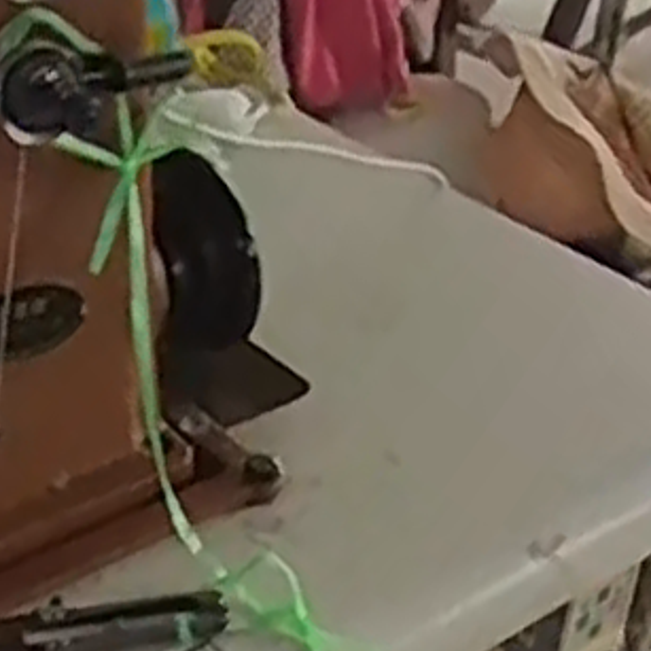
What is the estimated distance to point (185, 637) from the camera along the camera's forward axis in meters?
0.48

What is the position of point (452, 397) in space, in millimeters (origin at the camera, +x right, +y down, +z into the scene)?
(68, 39, 746)

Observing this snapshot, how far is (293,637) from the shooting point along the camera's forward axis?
1.622ft

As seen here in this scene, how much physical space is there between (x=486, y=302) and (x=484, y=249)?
0.094ft

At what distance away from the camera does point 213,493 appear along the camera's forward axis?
22.12 inches

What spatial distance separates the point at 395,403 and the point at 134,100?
0.30 m

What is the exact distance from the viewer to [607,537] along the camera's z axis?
2.112 feet

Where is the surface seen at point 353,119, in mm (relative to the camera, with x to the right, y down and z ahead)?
(25, -195, 1327)

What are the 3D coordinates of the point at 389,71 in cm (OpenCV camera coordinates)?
(5.8, -23.8, 131.8)

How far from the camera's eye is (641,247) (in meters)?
1.26

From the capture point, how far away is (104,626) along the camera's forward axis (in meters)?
0.48

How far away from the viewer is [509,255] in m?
0.75

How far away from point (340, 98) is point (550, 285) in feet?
2.02

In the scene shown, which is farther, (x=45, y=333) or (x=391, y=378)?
(x=391, y=378)

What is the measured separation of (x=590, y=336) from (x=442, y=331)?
0.08 metres

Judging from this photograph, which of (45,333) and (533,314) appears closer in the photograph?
(45,333)

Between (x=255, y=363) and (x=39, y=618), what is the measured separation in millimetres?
203

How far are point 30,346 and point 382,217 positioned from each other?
0.939 ft

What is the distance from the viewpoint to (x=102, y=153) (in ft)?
1.59

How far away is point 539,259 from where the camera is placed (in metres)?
0.75
